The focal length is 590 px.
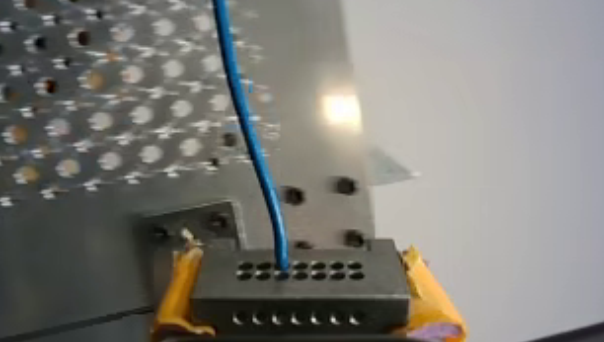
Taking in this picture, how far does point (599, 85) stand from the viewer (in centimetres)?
37.8

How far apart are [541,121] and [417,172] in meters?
0.086

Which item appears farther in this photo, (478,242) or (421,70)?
(478,242)

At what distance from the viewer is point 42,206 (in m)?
0.291

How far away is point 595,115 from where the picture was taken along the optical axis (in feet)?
1.250

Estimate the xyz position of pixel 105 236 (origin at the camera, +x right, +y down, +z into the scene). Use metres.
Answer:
(-0.100, 0.033, 0.299)

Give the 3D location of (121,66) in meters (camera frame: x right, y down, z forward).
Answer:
(-0.088, -0.051, 0.291)

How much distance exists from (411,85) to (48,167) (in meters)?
0.203

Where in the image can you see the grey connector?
[301,281]

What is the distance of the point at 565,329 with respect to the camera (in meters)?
0.415

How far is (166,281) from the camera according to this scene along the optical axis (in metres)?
0.306

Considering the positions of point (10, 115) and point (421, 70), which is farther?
point (421, 70)

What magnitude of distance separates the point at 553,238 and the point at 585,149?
2.37 inches

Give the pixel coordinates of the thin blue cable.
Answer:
(239, 91)

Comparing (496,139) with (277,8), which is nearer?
(277,8)

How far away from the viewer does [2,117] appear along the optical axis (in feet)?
0.926

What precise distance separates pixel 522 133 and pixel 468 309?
11.8cm

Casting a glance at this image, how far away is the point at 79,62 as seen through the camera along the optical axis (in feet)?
0.941

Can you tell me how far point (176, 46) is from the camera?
0.970 ft
